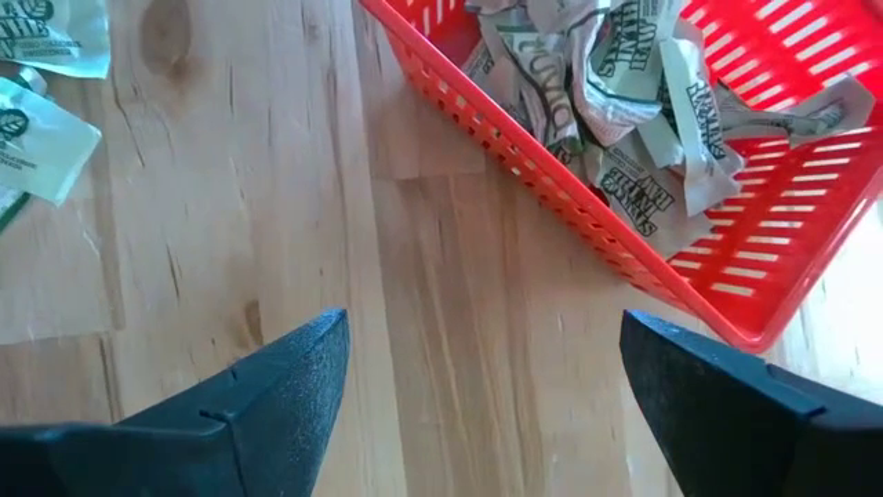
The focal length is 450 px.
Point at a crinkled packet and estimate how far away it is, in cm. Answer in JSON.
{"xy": [642, 188], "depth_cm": 16.3}
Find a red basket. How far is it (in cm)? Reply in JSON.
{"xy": [787, 46], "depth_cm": 15.6}
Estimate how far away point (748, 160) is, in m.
0.176
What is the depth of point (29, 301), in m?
0.146
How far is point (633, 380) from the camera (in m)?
0.100
